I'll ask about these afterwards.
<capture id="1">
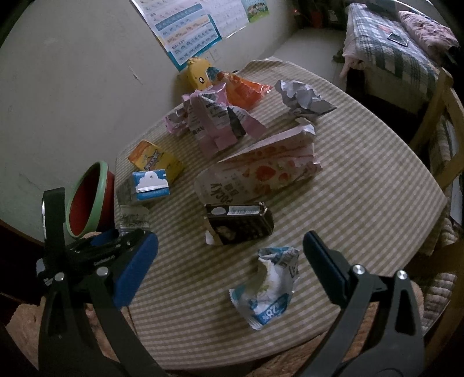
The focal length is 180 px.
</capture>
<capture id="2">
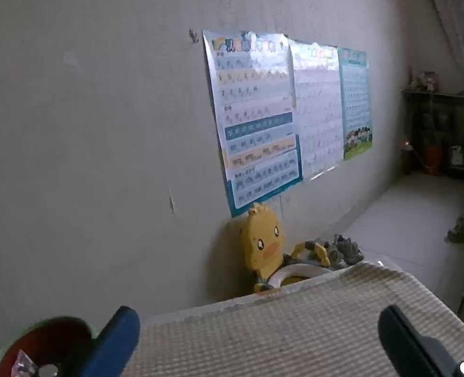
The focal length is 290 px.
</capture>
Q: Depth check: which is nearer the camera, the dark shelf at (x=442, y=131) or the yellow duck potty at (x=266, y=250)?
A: The yellow duck potty
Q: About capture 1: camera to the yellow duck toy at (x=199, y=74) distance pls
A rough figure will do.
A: Roughly 73 cm
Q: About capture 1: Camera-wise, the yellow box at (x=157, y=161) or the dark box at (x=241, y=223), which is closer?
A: The dark box
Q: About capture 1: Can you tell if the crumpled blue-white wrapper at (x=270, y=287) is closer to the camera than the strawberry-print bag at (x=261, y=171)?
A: Yes
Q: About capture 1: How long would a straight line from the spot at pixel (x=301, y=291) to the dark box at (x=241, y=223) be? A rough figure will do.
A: Roughly 11 cm
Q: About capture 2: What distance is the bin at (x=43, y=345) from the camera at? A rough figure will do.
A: Roughly 43 cm
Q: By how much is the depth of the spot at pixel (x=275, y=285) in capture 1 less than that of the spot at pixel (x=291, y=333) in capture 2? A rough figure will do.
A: 23 cm
